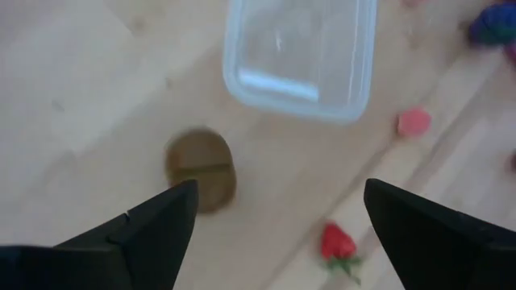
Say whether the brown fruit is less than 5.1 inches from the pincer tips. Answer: Yes.
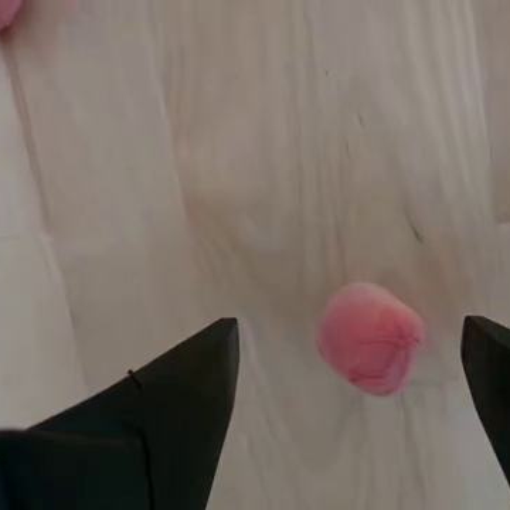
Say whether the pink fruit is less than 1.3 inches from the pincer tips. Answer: Yes.
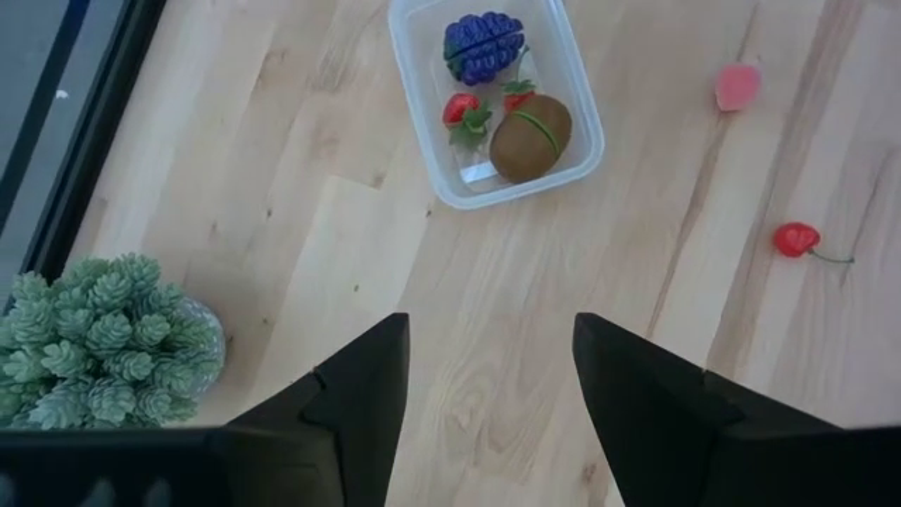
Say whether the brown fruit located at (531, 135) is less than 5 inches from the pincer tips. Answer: No.
